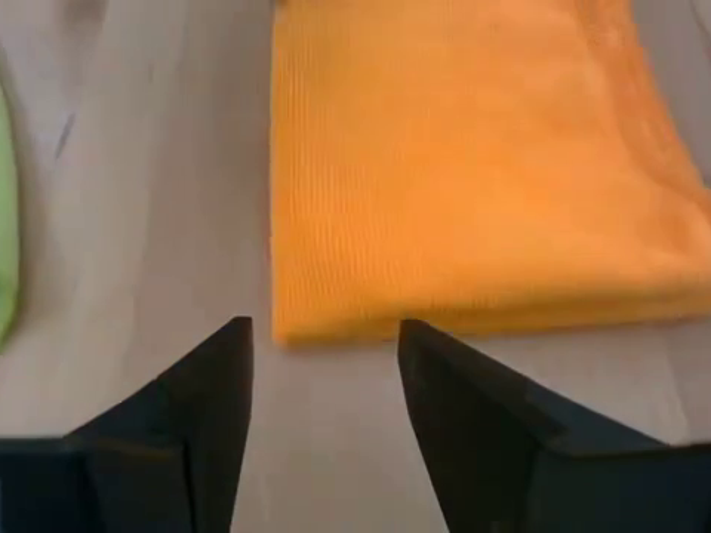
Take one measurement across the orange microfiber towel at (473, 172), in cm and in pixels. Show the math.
Physical size: about 14.9 cm
Edges: (273, 172), (696, 172)
Size in the image = 696 - 273 = 423 px
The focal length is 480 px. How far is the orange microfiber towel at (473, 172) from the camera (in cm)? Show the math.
Distance = focal length * physical size / size in the image = 480 * 14.9 / 423 = 16.9 cm
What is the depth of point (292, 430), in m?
0.160
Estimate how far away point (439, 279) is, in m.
0.157
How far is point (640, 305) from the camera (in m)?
0.154
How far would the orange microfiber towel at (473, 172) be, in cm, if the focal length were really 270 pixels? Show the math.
Distance = focal length * physical size / size in the image = 270 * 14.9 / 423 = 9.5 cm
